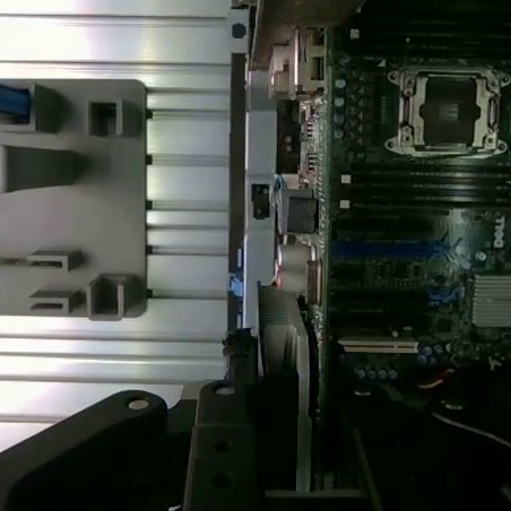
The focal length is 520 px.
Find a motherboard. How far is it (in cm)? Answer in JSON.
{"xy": [456, 142], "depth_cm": 43.0}
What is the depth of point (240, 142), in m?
0.43
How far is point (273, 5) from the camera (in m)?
0.12
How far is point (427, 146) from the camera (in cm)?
43.0
